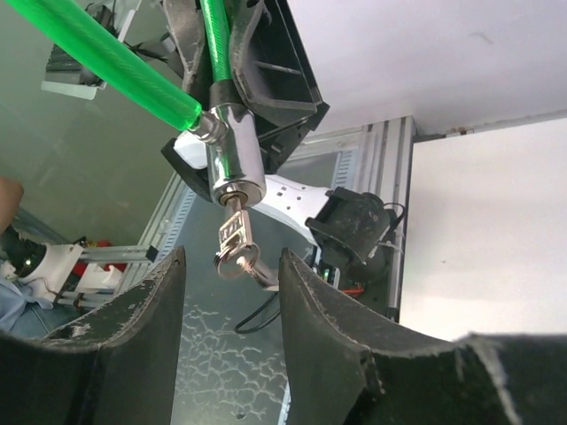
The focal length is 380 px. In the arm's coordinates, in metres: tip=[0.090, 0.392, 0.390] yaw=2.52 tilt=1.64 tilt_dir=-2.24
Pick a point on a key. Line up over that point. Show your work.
Key: at (235, 239)
Spot straight below the gripper: (233, 256)
Error right in the image ≈ 0.008 m
Error up in the image ≈ -0.003 m
Image right, in the arm's axes = (cos(yaw), sin(yaw)) = (cos(2.52), sin(2.52)) = (-0.813, 0.582)
Image up, in the arm's axes = (-sin(yaw), cos(yaw)) = (-0.582, -0.813)
Move = error right × image right + error up × image up = 0.008 × (-0.813, 0.582) + (-0.003) × (-0.582, -0.813) = (-0.005, 0.007) m
Goal = tip + move = (0.090, 0.392) + (-0.005, 0.007) = (0.085, 0.399) m
Length of the move = √((-0.005)² + 0.007²) = 0.009 m
Lined up to begin with (within 0.02 m)? 0.009 < 0.02, so yes
